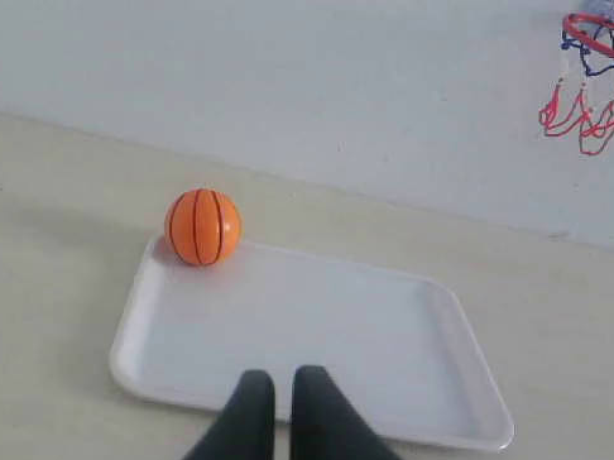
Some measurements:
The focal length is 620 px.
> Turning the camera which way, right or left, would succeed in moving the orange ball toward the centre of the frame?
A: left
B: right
A
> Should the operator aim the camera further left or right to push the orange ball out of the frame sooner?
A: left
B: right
B
